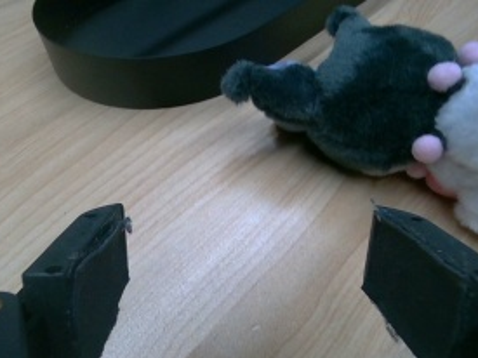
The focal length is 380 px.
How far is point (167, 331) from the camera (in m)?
0.134
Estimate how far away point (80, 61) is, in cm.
20.0
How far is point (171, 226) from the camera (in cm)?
16.1
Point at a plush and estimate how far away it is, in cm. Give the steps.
Pixel: (404, 106)
Edges: (376, 174), (443, 38)
Apparent size = sqrt((443 - 376)^2 + (174 - 38)^2) = 152 px
Actual size ≈ 5.8 cm
Distance from the camera = focal length * actual size / apparent size = 380 * 5.8 / 152 = 14.5 cm
